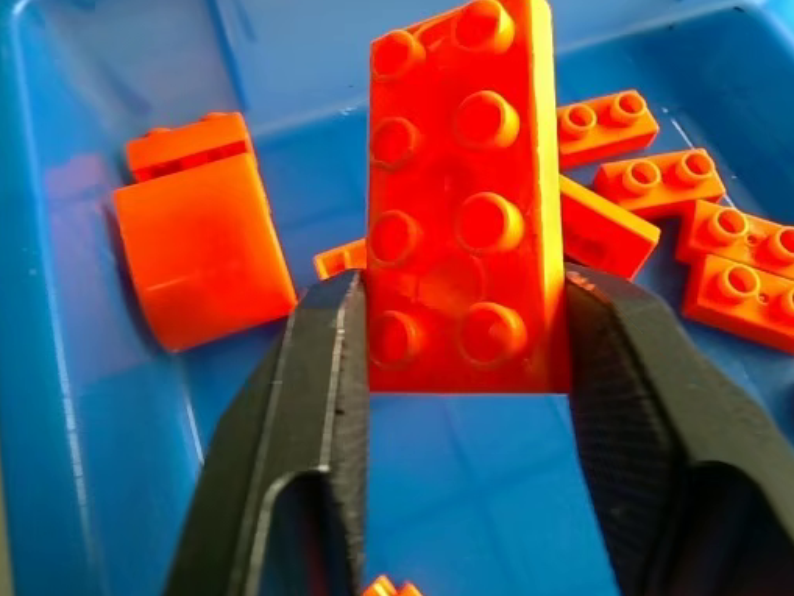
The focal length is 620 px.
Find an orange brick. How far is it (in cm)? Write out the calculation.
Pixel: (471, 183)
Opposite edges: (455, 9), (469, 393)
Apparent size = √((469 - 455)² + (393 - 9)²) = 384 px
Actual size ≈ 5.7 cm
Depth = focal length × actual size / apparent size = 620 × 5.7 / 384 = 9.2 cm
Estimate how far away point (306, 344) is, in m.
0.073
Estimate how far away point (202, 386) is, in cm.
14.2
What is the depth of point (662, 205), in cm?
16.0
